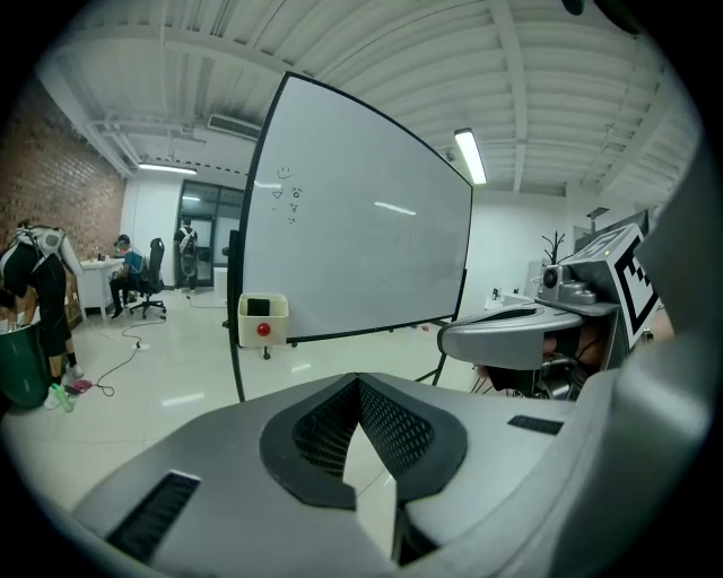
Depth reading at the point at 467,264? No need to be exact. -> 2939 mm
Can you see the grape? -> No
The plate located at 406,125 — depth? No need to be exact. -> Can't see any plate
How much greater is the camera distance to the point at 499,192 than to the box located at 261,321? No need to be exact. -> 2109 mm
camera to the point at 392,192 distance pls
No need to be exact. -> 603 mm
